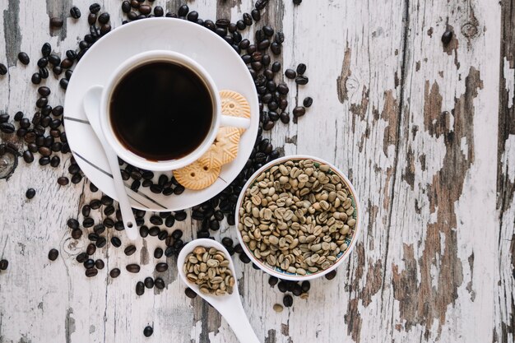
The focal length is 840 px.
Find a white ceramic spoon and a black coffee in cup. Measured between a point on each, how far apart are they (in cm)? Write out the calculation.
White ceramic spoon: pixel (111, 158), depth ~ 65.2 cm
Black coffee in cup: pixel (161, 110), depth ~ 62.9 cm
Difference across the image ~ 5.4 cm
Depth difference = 65.2 - 62.9 = 2.3 cm
Straight-line distance = sqrt(difference across the image**2 + depth difference**2) = sqrt(5.4**2 + 2.3**2) = 5.9 cm
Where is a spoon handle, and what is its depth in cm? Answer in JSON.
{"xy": [122, 194], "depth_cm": 65.8}
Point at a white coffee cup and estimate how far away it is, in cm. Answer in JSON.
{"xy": [209, 136], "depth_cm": 62.6}
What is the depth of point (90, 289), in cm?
70.9
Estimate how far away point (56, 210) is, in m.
0.705
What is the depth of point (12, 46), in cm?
69.6
